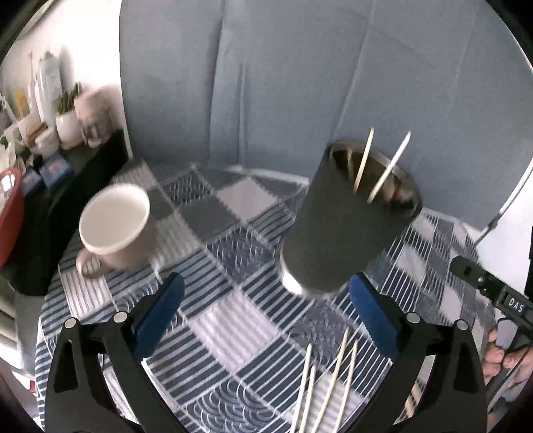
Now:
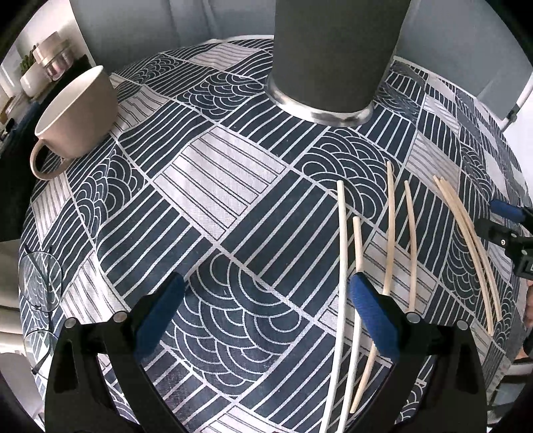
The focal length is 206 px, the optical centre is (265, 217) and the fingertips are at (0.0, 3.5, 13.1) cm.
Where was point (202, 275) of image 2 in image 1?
[222, 388]
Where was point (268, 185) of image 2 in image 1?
[267, 344]
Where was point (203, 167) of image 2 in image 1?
[227, 323]
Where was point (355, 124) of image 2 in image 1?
[334, 295]
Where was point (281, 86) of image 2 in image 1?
[287, 265]
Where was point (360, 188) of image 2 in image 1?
[323, 347]
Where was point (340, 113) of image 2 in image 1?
[324, 291]
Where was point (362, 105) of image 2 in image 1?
[342, 284]
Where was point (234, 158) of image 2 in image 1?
[247, 321]
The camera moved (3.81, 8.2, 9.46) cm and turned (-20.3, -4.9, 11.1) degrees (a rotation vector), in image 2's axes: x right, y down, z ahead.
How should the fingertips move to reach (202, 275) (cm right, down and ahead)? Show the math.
Match in image 1: (222, 388)
Lens distortion: significant, but it mostly cancels in the depth
Corrected for the turn = (222, 388) rotated by (20.3, 4.9, -11.1) degrees = (267, 291)
Shift in x = 267 − 202 = 65 px
Pixels from centre = 267 − 265 = 2 px
Depth = (focal length × move right − pixels from centre × move ahead) ÷ shift = (206 × 3.81 − 2 × 9.46) ÷ 65 = (784.86 − 18.92) ÷ 65 = 765.94 ÷ 65 = 11.8 cm
Right of the camera ≈ -3.8 cm
Down from the camera ≈ 3.5 cm
Offset = (right, down, depth) − fingertips = (-3.8, 3.5, 11.8) − (0.0, 3.5, 13.1) = (-3.8, 0.0, -1.3) cm
Between the fingers? maybe
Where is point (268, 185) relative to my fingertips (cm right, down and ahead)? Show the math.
Match in image 1: (267, 344)
Lens distortion: too large to triangulate
Depth ≈ 14.0 cm
Right of the camera = (x − centre x) × depth ÷ focal length = (268 − 265) × 14.0 ÷ 206 = 0.2 cm
Down from the camera = (y − centre y) × depth ÷ focal length = (185 − 217) × 14.0 ÷ 206 = -2.2 cm
Offset = (right, down, depth) − fingertips = (0.2, -2.2, 14.0) − (0.0, 3.5, 13.1) = (0.2, -5.7, 0.9) cm
Between the fingers? no
